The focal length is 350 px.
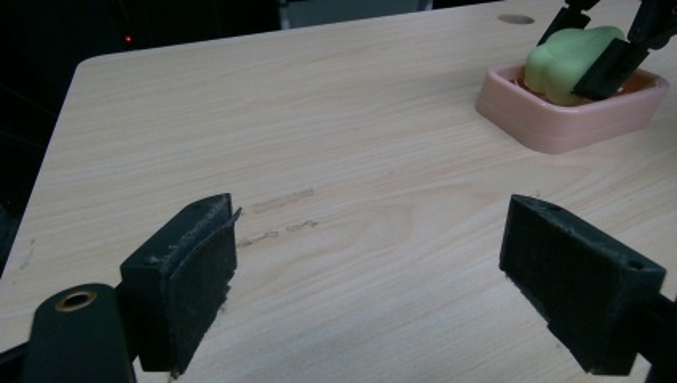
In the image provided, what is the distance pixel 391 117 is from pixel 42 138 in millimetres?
1271

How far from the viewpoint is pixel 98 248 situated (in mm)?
192

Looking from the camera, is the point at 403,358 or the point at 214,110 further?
the point at 214,110

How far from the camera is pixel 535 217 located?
8.4 cm

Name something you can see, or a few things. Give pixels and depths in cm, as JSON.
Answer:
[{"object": "soap", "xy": [569, 63], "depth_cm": 24.9}, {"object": "dish", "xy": [551, 120], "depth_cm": 24.0}]

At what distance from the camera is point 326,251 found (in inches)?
7.49

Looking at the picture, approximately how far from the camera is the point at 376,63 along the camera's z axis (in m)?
0.371

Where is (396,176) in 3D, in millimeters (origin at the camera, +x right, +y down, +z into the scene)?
(39, -10, 235)

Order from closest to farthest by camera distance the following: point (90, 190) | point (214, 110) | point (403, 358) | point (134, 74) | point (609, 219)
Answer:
point (403, 358) → point (609, 219) → point (90, 190) → point (214, 110) → point (134, 74)

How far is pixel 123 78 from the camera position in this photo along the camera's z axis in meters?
0.347

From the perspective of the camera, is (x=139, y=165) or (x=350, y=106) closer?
(x=139, y=165)

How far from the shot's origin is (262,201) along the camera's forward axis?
0.716 feet

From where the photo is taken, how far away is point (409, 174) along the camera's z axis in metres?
0.237

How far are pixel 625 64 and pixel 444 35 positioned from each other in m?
0.235

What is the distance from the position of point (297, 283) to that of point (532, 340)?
0.111 m

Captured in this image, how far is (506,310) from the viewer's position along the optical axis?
0.163m

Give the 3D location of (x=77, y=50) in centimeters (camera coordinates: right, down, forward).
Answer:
(-79.2, -43.0, 104.2)

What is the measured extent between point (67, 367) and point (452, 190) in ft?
0.690
